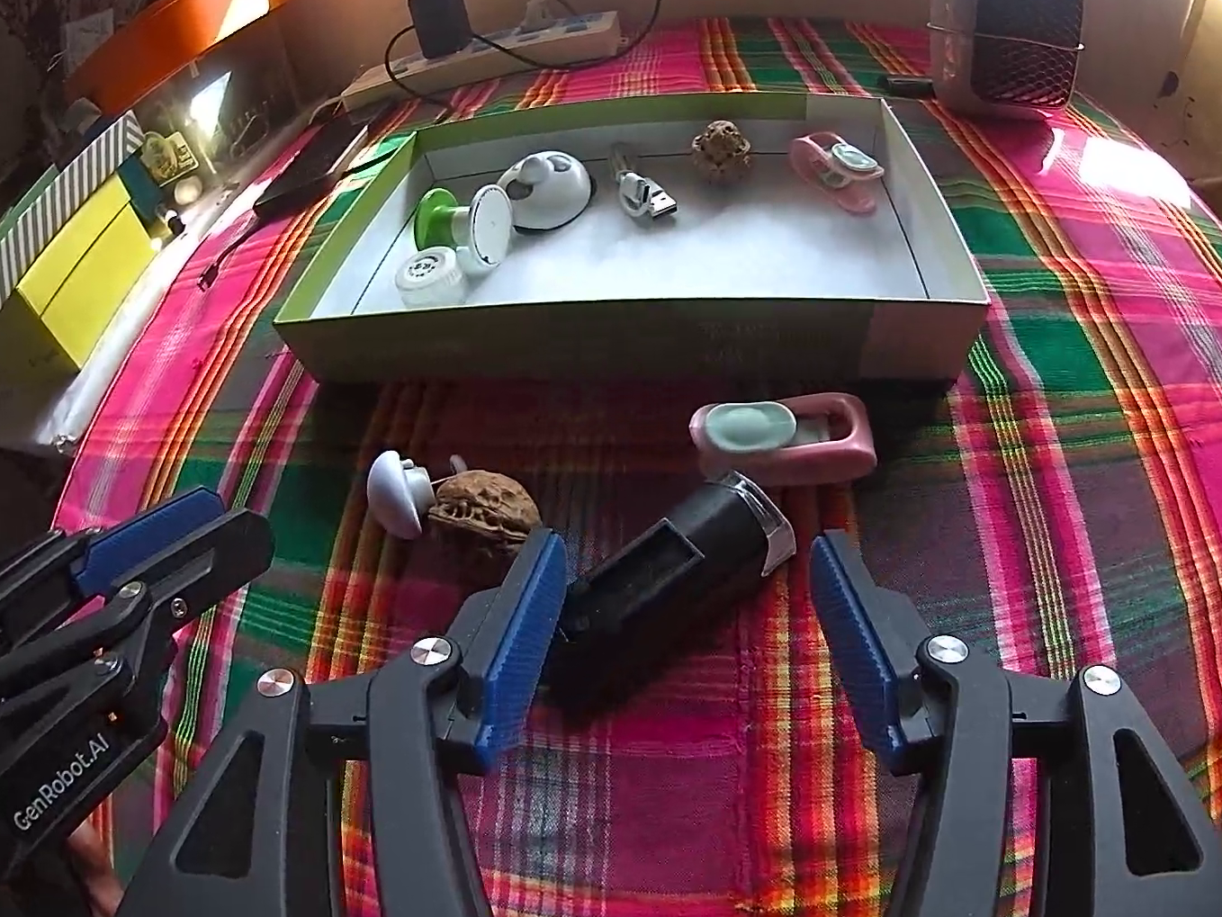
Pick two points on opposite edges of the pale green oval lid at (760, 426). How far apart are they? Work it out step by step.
True size ≈ 2.3 cm
Edges: (704, 429), (795, 425)
Size in pixels = √((795 - 704)² + (429 - 425)²) = 91 px
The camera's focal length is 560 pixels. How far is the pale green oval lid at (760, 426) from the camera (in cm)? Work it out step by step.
Depth = focal length · true size / size in pixels = 560 · 2.3 / 91 = 14.2 cm
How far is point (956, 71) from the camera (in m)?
0.264
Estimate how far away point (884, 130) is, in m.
0.223
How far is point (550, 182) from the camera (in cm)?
22.1
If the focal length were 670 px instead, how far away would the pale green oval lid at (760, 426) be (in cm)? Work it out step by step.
Depth = focal length · true size / size in pixels = 670 · 2.3 / 91 = 16.9 cm
